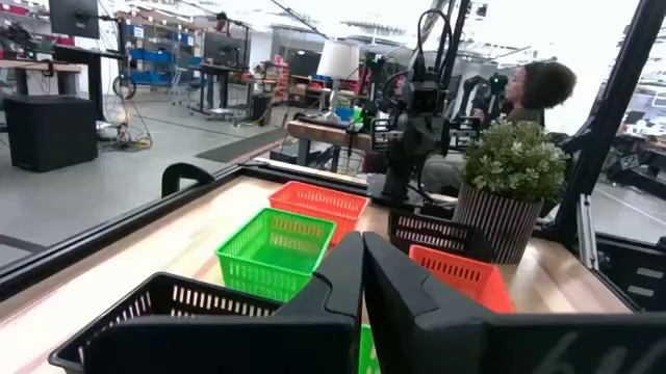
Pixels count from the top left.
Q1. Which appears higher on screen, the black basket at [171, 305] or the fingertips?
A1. The fingertips are higher in the picture.

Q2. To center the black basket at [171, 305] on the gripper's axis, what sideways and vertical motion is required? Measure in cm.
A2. 16.3 cm to the left and 15.2 cm down.

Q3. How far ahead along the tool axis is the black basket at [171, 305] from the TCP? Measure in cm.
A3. Still 15.8 cm.

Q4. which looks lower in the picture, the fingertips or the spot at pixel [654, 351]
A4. In the picture, the spot at pixel [654, 351] appears lower than the fingertips.

